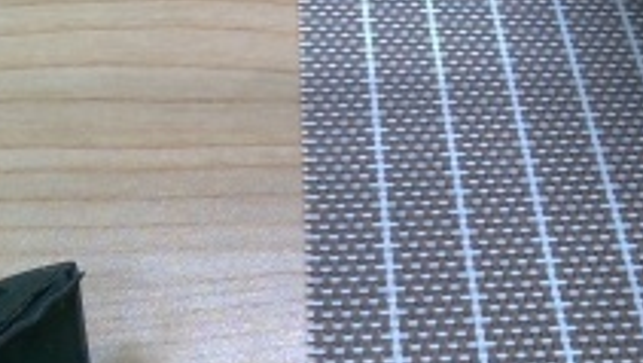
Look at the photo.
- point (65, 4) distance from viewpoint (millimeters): 142
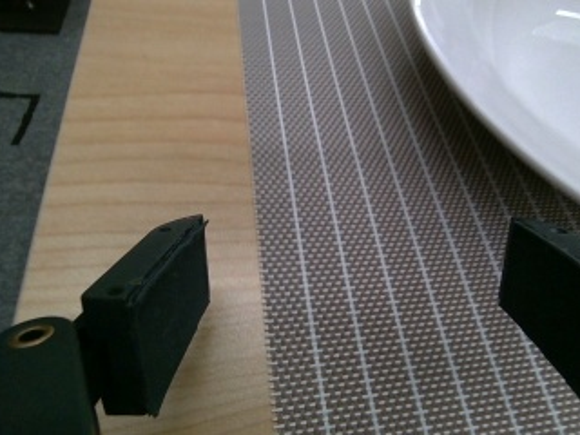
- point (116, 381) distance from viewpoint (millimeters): 67
